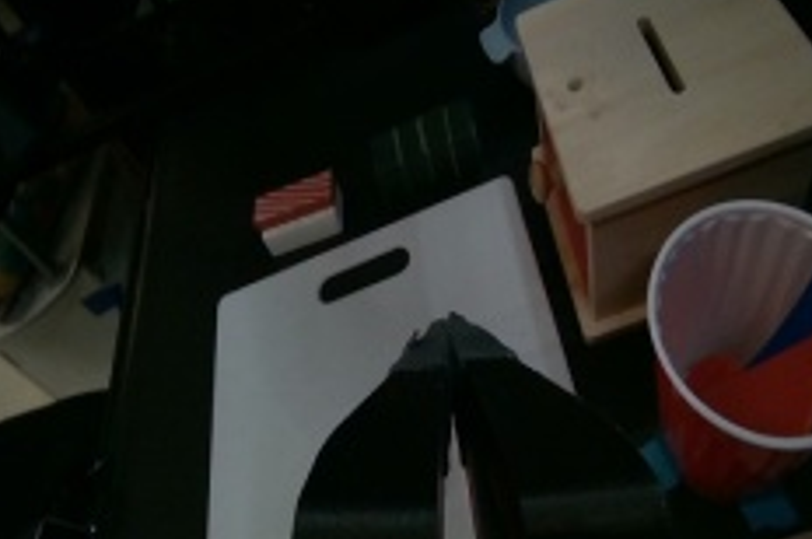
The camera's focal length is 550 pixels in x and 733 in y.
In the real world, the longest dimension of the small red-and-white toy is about 7.3 cm.
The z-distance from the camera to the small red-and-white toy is 47.2 cm.
